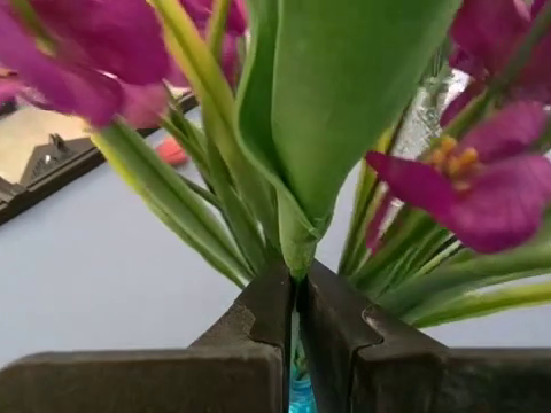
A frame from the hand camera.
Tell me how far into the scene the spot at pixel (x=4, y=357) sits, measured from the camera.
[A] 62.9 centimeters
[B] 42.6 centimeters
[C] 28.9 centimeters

[C]

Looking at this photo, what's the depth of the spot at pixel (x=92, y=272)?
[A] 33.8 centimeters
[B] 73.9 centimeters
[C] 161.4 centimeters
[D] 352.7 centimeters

[A]

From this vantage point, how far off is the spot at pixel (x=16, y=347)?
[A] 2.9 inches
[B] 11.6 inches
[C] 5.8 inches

[B]

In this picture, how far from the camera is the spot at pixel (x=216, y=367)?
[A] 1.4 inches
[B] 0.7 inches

[A]

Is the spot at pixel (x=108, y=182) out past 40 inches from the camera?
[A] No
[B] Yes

[A]

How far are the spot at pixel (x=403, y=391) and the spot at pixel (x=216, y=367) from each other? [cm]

2.3 centimeters

